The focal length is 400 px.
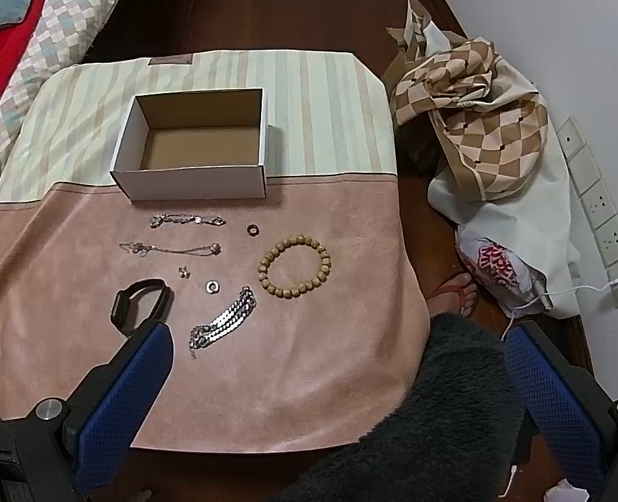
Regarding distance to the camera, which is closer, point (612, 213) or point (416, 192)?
point (612, 213)

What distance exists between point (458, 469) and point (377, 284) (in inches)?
8.93

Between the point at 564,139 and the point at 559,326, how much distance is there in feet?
1.523

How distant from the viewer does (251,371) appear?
0.408 meters

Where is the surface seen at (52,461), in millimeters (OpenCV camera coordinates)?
(-49, 41, 57)

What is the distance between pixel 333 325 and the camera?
43.0cm

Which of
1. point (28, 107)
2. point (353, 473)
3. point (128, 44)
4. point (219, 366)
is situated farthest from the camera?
point (128, 44)

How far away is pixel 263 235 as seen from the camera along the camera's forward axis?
46.9 cm

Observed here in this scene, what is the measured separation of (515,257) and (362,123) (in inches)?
17.47

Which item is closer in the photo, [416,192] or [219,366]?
[219,366]

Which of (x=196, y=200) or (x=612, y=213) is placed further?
(x=612, y=213)

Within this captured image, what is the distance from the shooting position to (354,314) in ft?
1.426

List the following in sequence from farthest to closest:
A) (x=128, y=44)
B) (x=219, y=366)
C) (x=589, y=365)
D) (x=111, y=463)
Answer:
(x=128, y=44) > (x=589, y=365) > (x=219, y=366) > (x=111, y=463)

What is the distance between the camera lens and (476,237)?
838 mm

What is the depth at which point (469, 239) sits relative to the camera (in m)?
0.853

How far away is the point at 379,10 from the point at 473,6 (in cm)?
40.6

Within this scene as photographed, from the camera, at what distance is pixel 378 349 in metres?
0.418

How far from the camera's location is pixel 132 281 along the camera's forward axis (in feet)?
1.445

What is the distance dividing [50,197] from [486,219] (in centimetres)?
83.5

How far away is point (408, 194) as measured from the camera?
101.1 cm

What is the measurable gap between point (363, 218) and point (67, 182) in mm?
400

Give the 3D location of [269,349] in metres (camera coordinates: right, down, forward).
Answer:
(-0.043, 0.106, 0.418)

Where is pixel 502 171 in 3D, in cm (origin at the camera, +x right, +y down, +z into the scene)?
(41.2, -16.5, 76.9)
